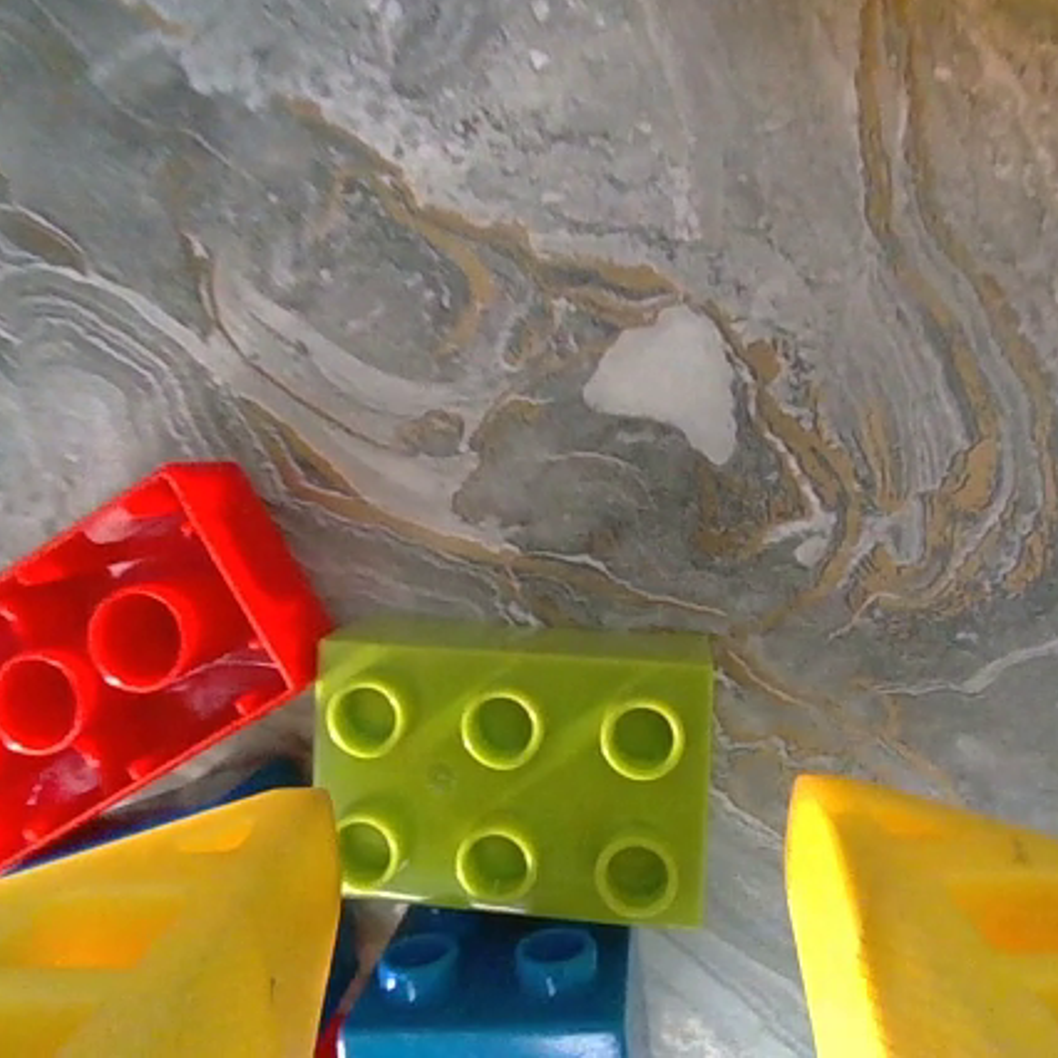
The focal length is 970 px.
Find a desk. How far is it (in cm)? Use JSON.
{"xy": [798, 264], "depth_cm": 12.9}
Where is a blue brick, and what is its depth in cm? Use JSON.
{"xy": [488, 984], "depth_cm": 10.9}
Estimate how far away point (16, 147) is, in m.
0.142
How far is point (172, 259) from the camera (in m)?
0.139
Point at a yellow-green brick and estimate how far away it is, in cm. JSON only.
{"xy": [512, 773], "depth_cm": 11.3}
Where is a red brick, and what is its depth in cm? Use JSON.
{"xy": [53, 701], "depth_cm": 12.2}
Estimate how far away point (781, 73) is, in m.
0.129
